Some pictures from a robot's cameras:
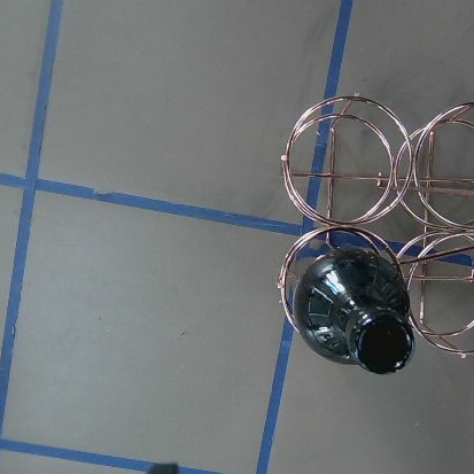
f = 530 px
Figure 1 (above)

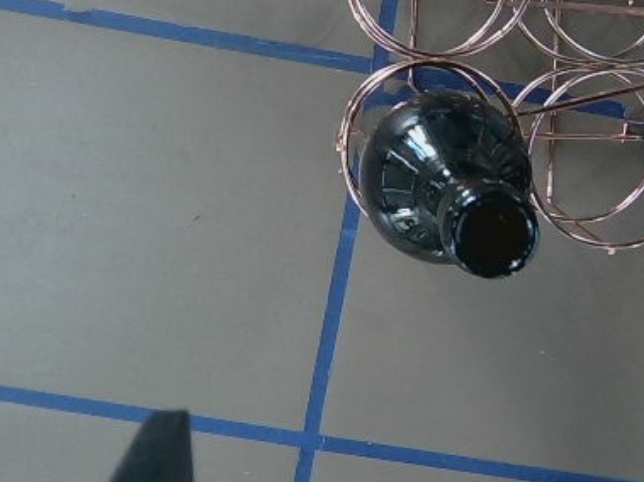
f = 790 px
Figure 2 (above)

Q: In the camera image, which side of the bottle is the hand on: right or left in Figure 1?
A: Left
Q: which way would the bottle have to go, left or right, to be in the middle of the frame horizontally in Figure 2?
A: Left
